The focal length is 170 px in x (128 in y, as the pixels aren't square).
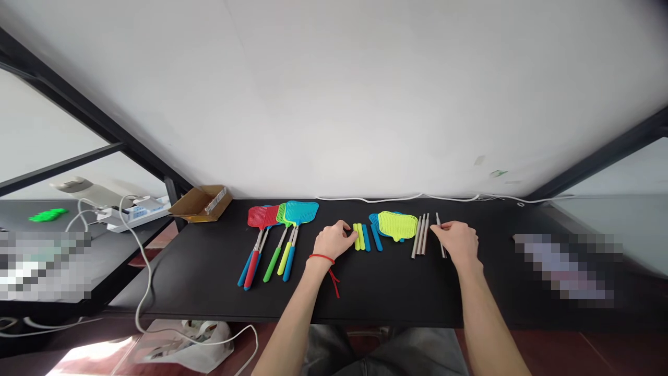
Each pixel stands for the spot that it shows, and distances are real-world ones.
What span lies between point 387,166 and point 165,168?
64.2 centimetres

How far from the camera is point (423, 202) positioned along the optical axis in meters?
0.57

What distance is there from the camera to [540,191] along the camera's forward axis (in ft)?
1.78

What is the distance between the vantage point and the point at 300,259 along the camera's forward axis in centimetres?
40.1

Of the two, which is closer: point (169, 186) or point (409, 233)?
point (409, 233)

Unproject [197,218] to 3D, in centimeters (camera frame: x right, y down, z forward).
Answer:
(-43.6, 12.4, 52.0)

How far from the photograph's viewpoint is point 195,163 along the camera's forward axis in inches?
19.37

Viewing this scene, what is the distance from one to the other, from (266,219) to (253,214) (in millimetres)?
51

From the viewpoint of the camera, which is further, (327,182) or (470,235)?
(327,182)

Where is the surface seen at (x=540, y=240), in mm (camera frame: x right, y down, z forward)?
(510, 172, 417)

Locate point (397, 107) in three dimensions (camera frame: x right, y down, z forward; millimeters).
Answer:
(141, -251, 387)

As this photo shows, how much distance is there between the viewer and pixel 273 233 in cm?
47.6

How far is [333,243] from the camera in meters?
0.37

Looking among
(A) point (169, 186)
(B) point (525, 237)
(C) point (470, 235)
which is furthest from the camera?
(A) point (169, 186)

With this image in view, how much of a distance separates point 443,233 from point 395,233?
0.11m

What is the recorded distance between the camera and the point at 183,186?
0.53 meters

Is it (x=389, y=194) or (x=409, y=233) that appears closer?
(x=409, y=233)

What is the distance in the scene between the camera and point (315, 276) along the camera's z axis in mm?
317

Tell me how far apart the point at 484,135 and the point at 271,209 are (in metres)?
0.67

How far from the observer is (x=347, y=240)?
0.39 metres

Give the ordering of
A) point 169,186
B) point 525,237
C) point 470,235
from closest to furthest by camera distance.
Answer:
point 470,235
point 525,237
point 169,186

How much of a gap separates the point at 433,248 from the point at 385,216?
152 mm

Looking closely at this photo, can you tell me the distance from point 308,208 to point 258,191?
0.20 metres
